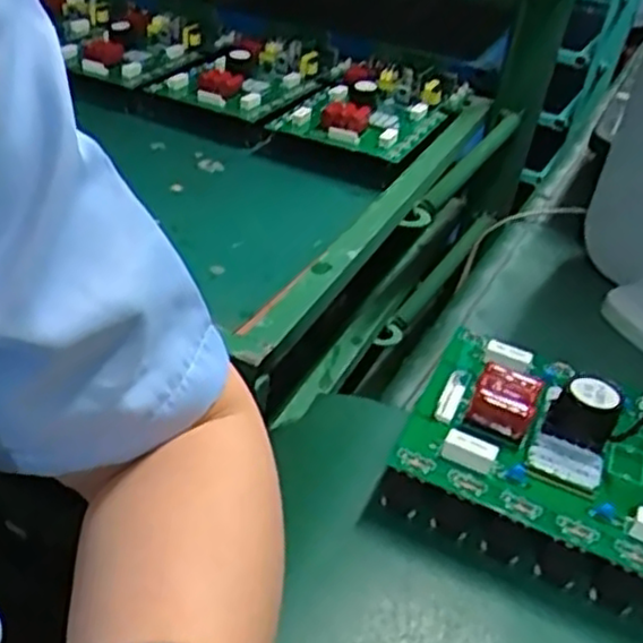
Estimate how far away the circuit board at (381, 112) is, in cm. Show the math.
Edges: (265, 127), (471, 92)
True size ~ 18.9 cm
Size in pixels = sqrt((471 - 265)**2 + (127 - 92)**2) = 209 px
Focal length ~ 780 px
Distance from the camera = focal length * true size / size in pixels = 780 * 18.9 / 209 = 70.5 cm
